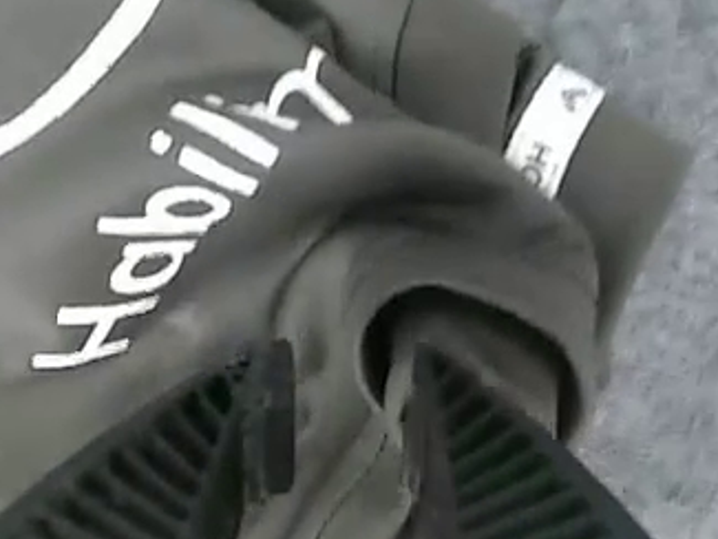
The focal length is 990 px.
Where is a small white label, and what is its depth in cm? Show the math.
Location: (555, 122)
Edges: (522, 114), (579, 142)
Span in pixels = √((579 - 522)² + (142 - 114)²) = 64 px
Actual span ≈ 1.2 cm
Distance = focal length × actual span / span in pixels = 990 × 1.2 / 64 = 18.6 cm
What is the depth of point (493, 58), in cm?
17.7
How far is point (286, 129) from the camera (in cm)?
15.3
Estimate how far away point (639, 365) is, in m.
0.202
